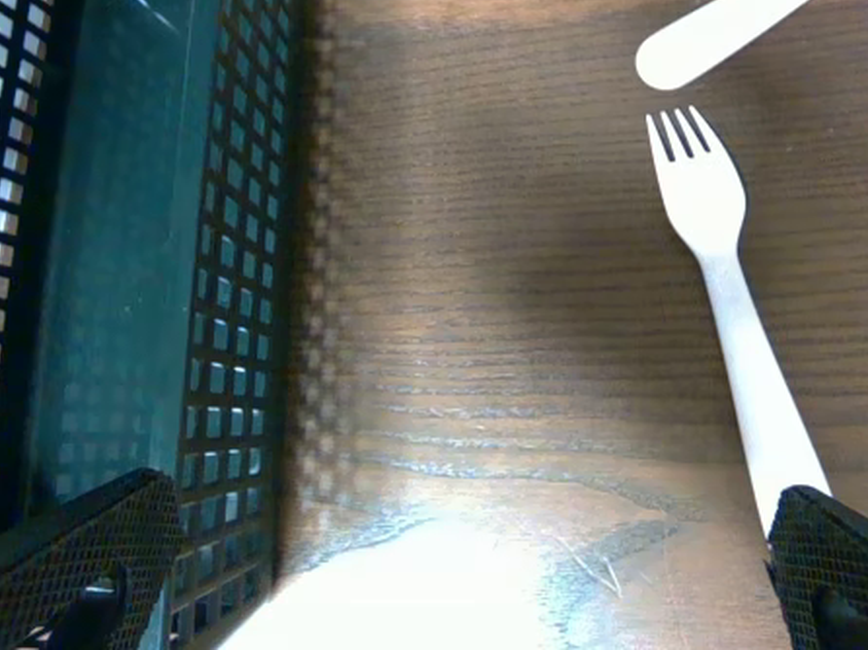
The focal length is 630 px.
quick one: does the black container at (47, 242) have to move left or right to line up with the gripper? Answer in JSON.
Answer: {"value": "right"}
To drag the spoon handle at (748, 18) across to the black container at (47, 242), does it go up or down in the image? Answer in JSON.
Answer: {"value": "down"}
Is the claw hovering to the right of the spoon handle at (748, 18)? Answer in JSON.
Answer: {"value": false}
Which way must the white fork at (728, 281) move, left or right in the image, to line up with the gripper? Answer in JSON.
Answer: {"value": "left"}
